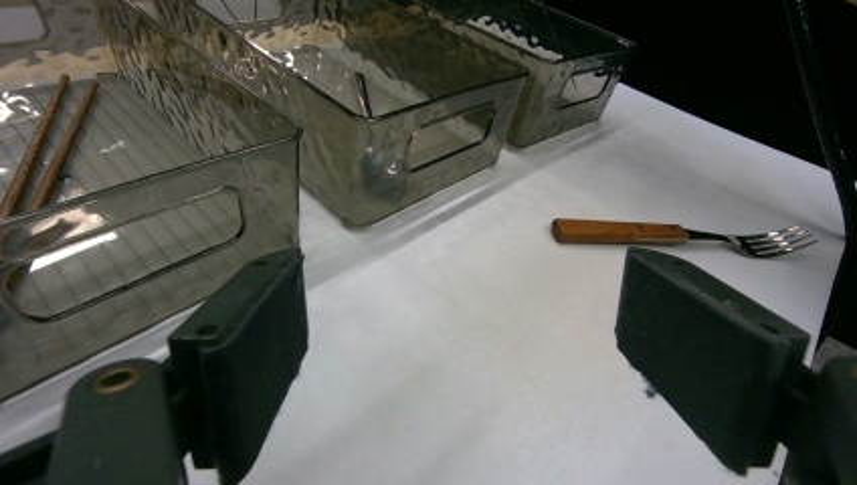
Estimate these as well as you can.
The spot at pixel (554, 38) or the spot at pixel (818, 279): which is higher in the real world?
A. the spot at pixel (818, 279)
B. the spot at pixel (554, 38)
B
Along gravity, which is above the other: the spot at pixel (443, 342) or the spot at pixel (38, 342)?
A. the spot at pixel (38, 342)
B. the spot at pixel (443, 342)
A
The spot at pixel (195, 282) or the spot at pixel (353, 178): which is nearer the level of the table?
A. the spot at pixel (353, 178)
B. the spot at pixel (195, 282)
B
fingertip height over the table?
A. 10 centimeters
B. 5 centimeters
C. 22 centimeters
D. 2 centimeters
A
